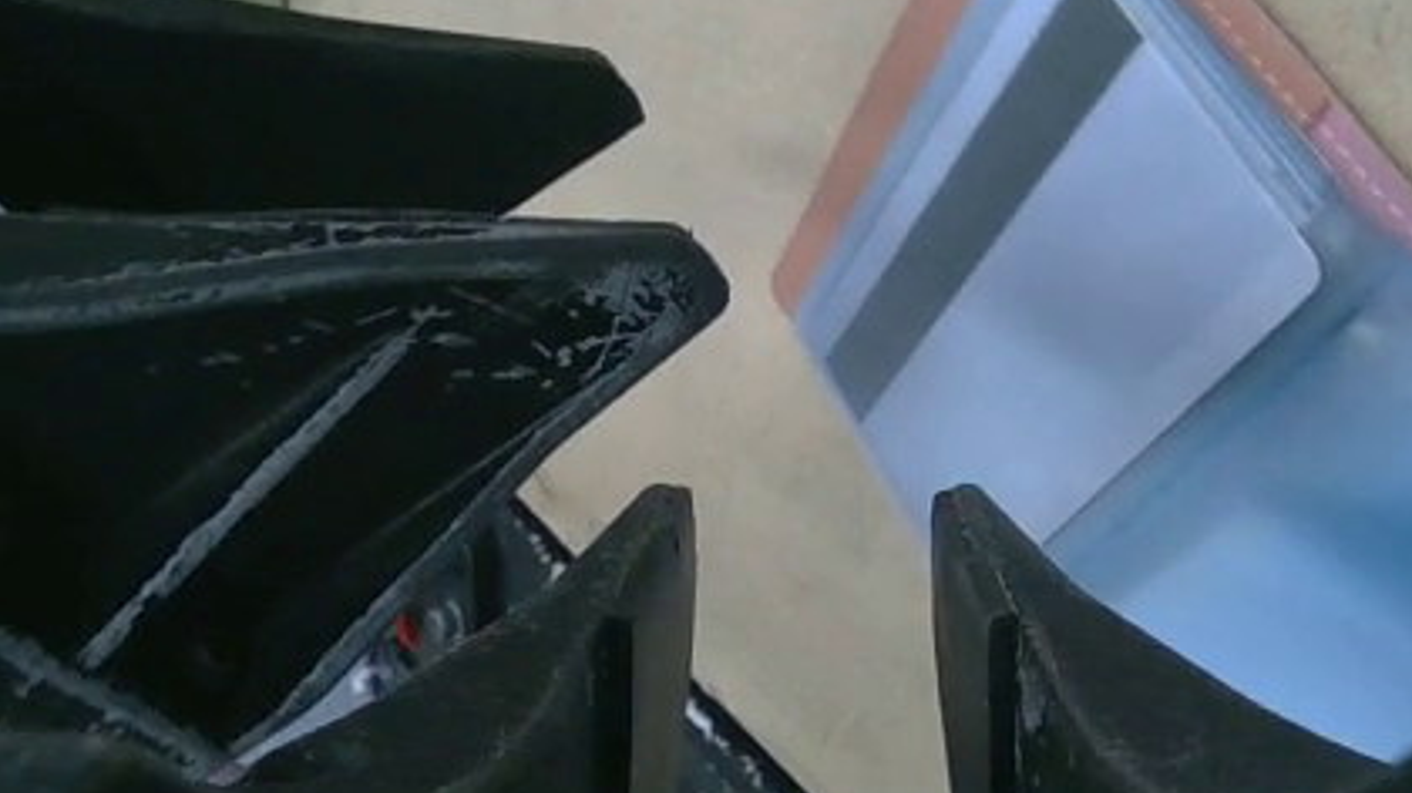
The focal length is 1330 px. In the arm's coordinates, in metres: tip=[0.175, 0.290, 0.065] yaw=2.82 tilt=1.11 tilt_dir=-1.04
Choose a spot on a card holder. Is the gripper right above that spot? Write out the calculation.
Card holder: pixel (1111, 273)
Where the gripper would land: (1104, 442)
Gap right in the picture: about 0.000 m
Gap up in the picture: about 0.022 m
Picture right, in the arm's axes = (cos(yaw), sin(yaw)) = (cos(2.82), sin(2.82)) = (-0.949, 0.316)
Picture up, in the arm's axes = (-sin(yaw), cos(yaw)) = (-0.316, -0.949)
Move = gap right * picture right + gap up * picture up = 0.000 * (-0.949, 0.316) + 0.022 * (-0.316, -0.949) = (-0.007, -0.021) m
Target = tip + move = (0.175, 0.290) + (-0.007, -0.021) = (0.168, 0.269) m
Length of the move = sqrt((-0.007)^2 + (-0.021)^2) = 0.022 m
Lined up (within 0.02 m)? 0.022 >= 0.02, so no
